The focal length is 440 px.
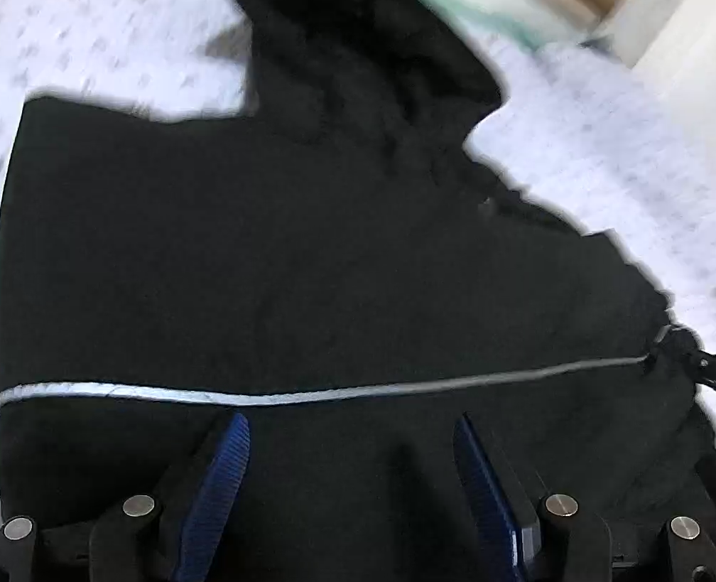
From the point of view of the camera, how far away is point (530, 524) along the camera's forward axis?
2.80 inches

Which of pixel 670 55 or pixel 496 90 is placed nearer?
pixel 496 90

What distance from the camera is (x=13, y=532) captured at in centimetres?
5.6

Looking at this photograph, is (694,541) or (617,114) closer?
(694,541)

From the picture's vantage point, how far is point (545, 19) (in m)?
0.898

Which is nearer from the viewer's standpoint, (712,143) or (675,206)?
(675,206)

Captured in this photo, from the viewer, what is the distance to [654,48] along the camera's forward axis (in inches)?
31.77

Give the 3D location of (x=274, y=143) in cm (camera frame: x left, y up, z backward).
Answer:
(4.8, 8.5, -24.1)

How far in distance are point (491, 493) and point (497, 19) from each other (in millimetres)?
1113

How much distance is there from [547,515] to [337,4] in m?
0.418

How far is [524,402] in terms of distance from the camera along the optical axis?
20.3cm

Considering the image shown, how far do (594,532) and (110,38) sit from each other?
1.379ft

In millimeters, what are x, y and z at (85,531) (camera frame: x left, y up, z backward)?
(54, -47, -66)

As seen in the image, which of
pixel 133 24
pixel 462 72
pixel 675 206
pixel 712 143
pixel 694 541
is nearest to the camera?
pixel 694 541

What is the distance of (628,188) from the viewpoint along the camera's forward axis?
2.091 ft

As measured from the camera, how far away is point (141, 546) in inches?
2.42

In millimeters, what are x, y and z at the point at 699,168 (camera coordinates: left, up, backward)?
(-687, 253, -665)

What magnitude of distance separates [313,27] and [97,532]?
41.8 centimetres

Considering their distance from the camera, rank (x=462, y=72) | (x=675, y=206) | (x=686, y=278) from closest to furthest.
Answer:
1. (x=462, y=72)
2. (x=686, y=278)
3. (x=675, y=206)

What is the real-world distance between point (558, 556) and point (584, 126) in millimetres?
886

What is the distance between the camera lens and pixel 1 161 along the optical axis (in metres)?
0.176

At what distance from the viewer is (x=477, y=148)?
434 mm

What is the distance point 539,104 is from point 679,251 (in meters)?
0.350
